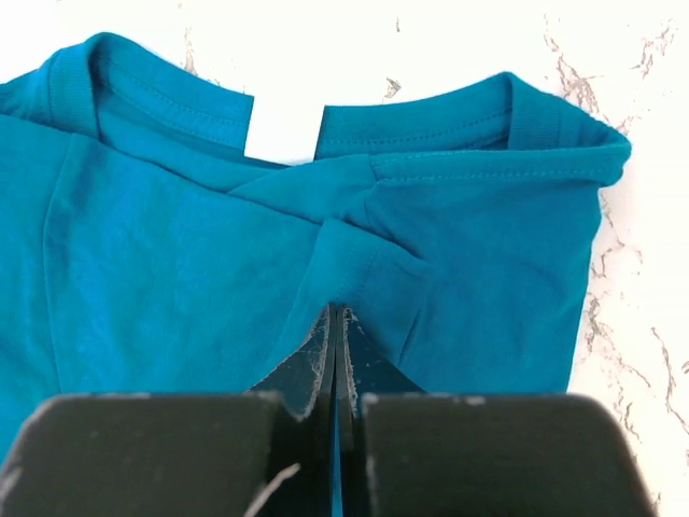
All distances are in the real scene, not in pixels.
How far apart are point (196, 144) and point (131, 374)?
0.296 ft

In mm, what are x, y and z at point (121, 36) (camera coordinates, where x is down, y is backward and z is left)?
(-87, -163, 86)

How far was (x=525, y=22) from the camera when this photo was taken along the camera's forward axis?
16.0cm

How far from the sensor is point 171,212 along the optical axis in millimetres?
159

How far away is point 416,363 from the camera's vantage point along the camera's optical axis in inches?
5.88

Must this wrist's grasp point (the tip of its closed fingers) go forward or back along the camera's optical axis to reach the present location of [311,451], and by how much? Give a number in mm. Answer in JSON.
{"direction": "back", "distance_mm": 101}

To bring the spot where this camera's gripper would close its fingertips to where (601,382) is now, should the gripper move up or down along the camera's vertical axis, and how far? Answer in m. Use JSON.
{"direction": "down", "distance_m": 0.024}

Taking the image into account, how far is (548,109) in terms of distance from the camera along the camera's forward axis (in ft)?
0.485

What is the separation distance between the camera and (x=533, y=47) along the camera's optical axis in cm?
15.9

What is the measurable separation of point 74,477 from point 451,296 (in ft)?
0.441

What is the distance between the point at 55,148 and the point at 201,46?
69 mm

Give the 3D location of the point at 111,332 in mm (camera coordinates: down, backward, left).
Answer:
(27, -157, 87)

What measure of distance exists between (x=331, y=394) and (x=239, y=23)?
15.2cm

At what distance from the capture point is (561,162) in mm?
142

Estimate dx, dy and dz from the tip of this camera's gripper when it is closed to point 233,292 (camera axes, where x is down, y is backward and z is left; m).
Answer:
(-0.009, -0.006, 0.038)

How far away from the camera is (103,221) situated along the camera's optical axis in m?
0.161

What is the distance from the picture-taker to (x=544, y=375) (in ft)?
0.481

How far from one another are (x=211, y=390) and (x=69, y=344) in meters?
0.058

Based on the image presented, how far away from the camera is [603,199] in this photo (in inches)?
6.09

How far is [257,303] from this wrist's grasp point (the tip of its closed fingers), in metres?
0.030

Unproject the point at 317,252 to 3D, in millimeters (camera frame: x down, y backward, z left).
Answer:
(-2, -153, 9)

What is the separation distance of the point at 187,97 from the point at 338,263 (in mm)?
88
